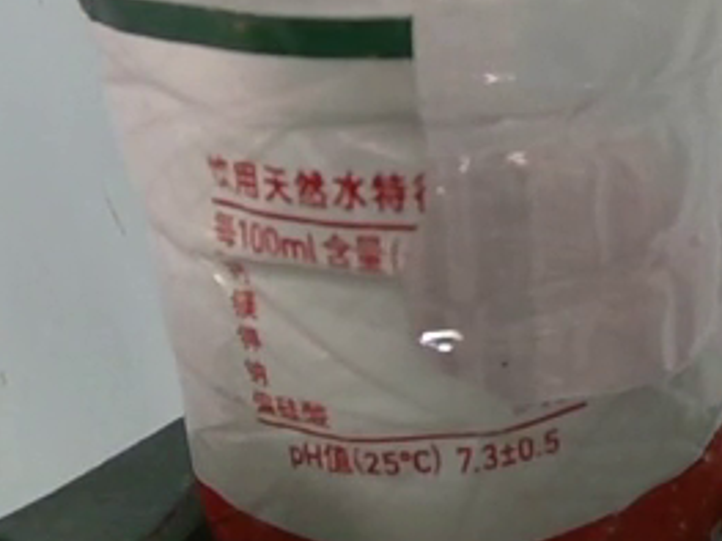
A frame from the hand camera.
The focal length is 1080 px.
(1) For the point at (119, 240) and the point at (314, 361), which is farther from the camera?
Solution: point at (119, 240)
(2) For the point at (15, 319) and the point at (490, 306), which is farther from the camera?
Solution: point at (15, 319)
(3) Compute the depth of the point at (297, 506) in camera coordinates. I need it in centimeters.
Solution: 7.4
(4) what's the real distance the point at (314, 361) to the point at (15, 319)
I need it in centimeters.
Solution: 46.8
